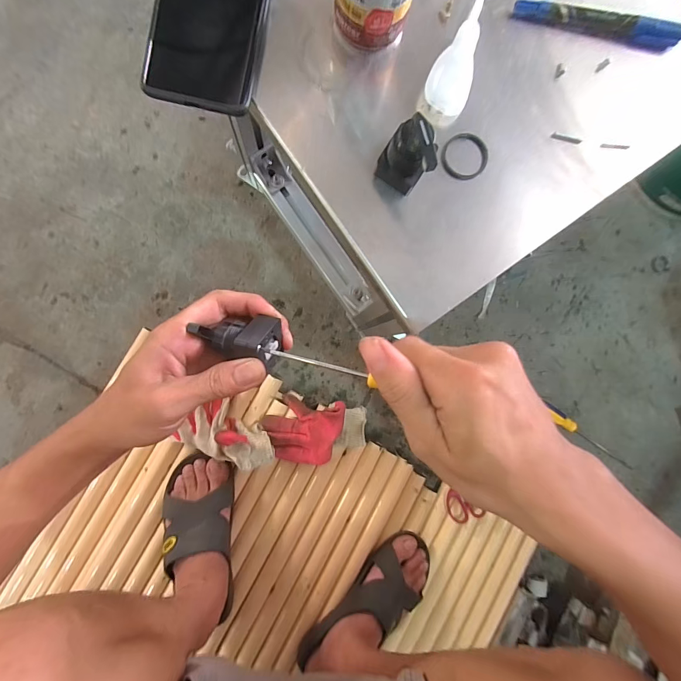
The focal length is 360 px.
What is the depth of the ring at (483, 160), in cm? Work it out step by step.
Edges: (464, 132), (464, 181)
Real size ~ 3.7 cm
Size in pixels = 181 - 132 = 49 px
Distance = focal length * real size / size in pixels = 360 * 3.7 / 49 = 27.2 cm
